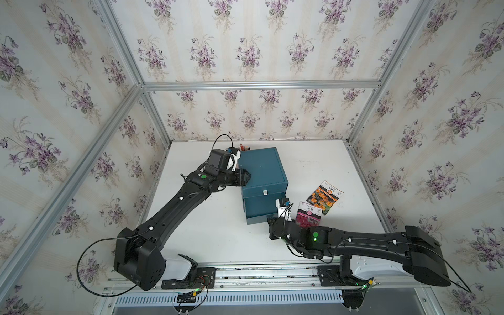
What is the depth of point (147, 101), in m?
0.996
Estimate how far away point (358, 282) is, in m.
0.651
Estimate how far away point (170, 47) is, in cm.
84.4
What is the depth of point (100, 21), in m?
0.719
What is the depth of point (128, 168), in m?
0.889
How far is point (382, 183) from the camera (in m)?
1.003
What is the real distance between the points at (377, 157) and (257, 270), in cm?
84.5
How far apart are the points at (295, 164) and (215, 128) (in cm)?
53.2
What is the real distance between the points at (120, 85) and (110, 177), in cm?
39.4
